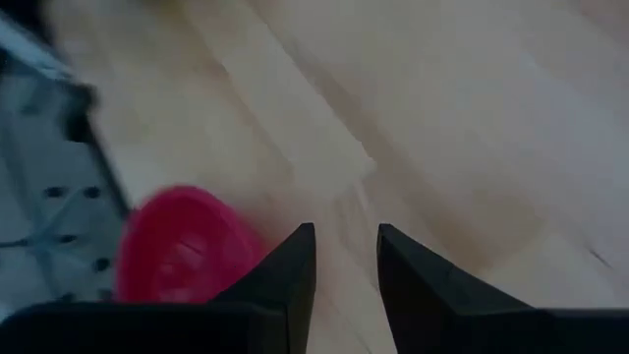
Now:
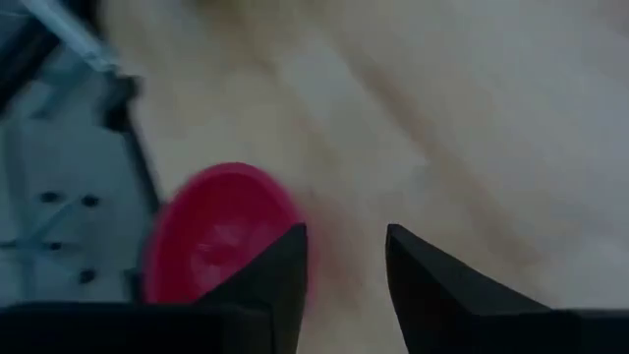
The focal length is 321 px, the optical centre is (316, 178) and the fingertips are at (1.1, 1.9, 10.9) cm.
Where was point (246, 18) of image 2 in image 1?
[190, 14]
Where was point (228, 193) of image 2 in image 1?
[181, 212]
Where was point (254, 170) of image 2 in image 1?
[199, 192]
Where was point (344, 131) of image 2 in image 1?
[293, 134]
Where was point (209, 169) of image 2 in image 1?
[162, 191]
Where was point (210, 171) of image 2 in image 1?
[163, 193]
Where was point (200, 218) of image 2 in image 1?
[160, 237]
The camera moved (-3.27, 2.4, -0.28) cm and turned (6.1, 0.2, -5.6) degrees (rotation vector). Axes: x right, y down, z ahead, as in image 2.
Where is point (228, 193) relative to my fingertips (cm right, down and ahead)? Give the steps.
In image 1: (181, 212)
Lens distortion: small
Corrected for the turn = (181, 212) rotated by (-6.1, -0.2, 5.6) degrees = (173, 233)
Shift in x = 173 - 228 = -55 px
Pixels from centre = 173 - 316 = -143 px
Depth = (focal length * move right - pixels from centre * move ahead) / shift = (321 * (-3.27) - (-143) * (-0.28)) / (-55) = (-1049.67 - 40.04) / (-55) = -1089.71 / (-55) = 19.8 cm
Right of the camera = (x - centre x) * depth / focal length = (228 - 316) * 19.8 / 321 = -5.4 cm
Down from the camera = (y - centre y) * depth / focal length = (193 - 178) * 19.8 / 321 = 0.9 cm
Offset = (right, down, depth) - fingertips = (-5.4, 0.9, 19.8) - (1.1, 1.9, 10.9) = (-6.5, -1.0, 8.9) cm
Between the fingers? no
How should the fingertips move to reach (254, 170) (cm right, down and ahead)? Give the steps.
In image 1: (199, 192)
Lens distortion: small
Corrected for the turn = (199, 192) rotated by (-6.1, -0.2, 5.6) degrees = (194, 215)
Shift in x = 194 - 254 = -60 px
Pixels from centre = 194 - 316 = -122 px
Depth = (focal length * move right - pixels from centre * move ahead) / shift = (321 * (-3.27) - (-122) * (-0.28)) / (-60) = (-1049.67 - 34.16) / (-60) = -1083.83 / (-60) = 18.1 cm
Right of the camera = (x - centre x) * depth / focal length = (254 - 316) * 18.1 / 321 = -3.5 cm
Down from the camera = (y - centre y) * depth / focal length = (170 - 178) * 18.1 / 321 = -0.5 cm
Offset = (right, down, depth) - fingertips = (-3.5, -0.5, 18.1) - (1.1, 1.9, 10.9) = (-4.6, -2.4, 7.2) cm
Between the fingers? no
